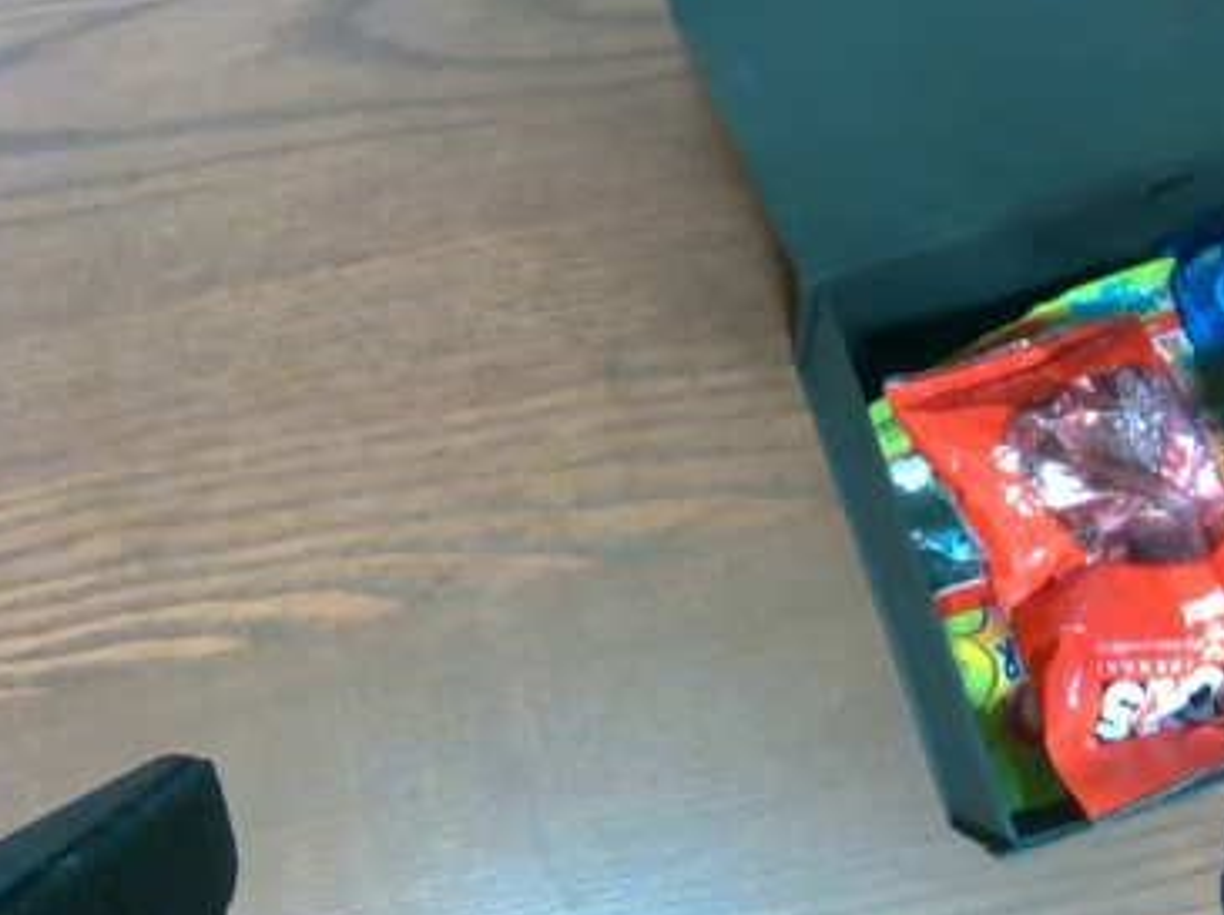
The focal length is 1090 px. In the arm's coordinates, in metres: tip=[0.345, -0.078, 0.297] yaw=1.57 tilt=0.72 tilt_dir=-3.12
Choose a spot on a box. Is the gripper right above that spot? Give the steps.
Box: pixel (1014, 95)
Going straight down, the gripper lands at: (729, 753)
Gap right in the image ≈ 0.101 m
Gap up in the image ≈ 0.228 m
Image right, in the arm's axes = (cos(yaw), sin(yaw)) = (cos(1.57), sin(1.57)) = (0.001, 1.000)
Image up, in the arm's axes = (-sin(yaw), cos(yaw)) = (-1.000, 0.001)
Move = gap right · image right + gap up · image up = 0.101 · (0.001, 1.000) + 0.228 · (-1.000, 0.001) = (-0.228, 0.101) m
Goal = tip + move = (0.345, -0.078) + (-0.228, 0.101) = (0.117, 0.023) m
Length of the move = √((-0.228)² + 0.101²) = 0.249 m
Lined up (within 0.02 m)? 0.249 ≥ 0.02, so no
